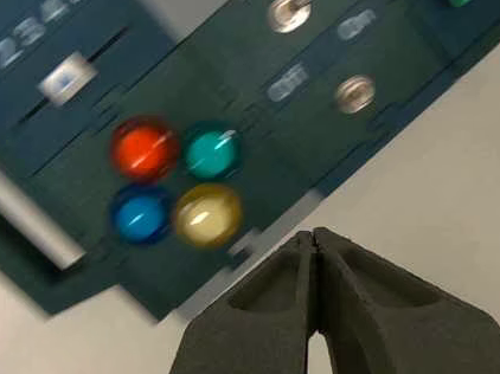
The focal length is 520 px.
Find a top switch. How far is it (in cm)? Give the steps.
Location: (292, 11)
Endpoints: (268, 13), (311, 13)
Size in pixels = 311 − 268 = 43 px
Real size ≈ 2.1 cm
Distance from the camera = focal length × real size ÷ size in pixels = 520 × 2.1 ÷ 43 = 25.4 cm
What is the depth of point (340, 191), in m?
0.354
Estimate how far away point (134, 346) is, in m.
0.307
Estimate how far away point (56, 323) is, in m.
0.295
